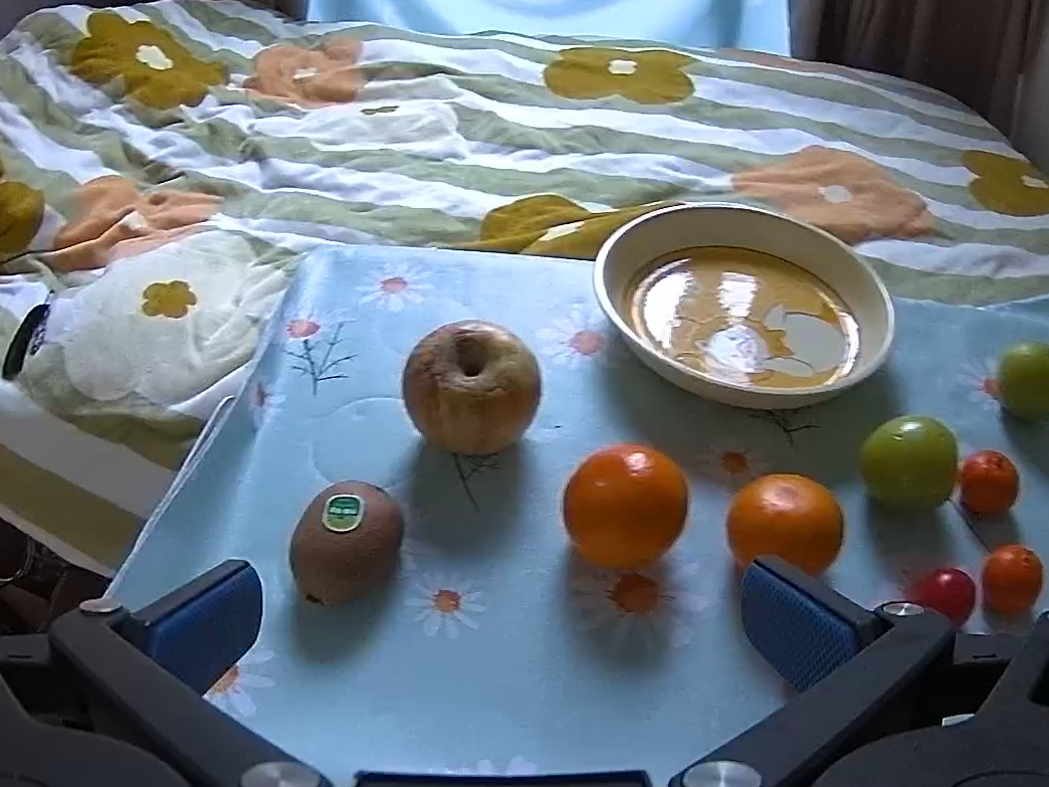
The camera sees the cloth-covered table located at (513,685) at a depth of 316 millimetres.
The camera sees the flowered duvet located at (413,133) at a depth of 1093 millimetres.
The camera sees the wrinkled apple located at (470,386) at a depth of 373 millimetres.
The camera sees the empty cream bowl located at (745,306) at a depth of 487 millimetres.
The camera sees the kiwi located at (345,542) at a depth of 334 millimetres.
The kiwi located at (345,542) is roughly 51 millimetres across.
